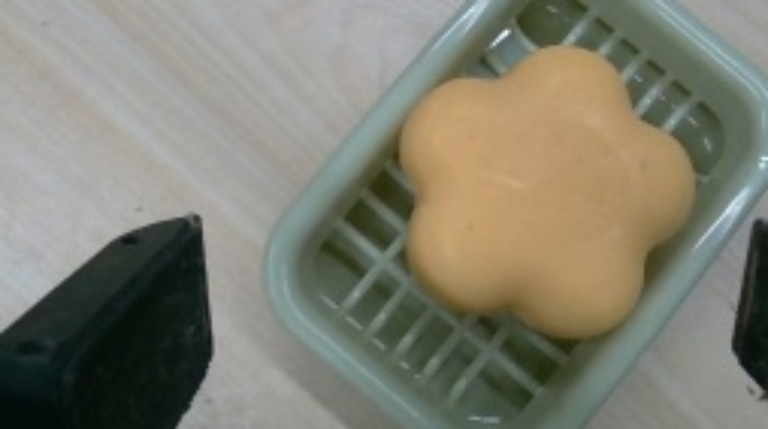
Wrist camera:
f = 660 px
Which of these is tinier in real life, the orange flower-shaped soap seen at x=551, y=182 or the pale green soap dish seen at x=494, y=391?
orange flower-shaped soap
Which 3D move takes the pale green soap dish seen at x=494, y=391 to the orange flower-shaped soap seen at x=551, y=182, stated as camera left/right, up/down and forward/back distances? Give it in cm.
right: 0.9, up: 5.0 and back: 2.7
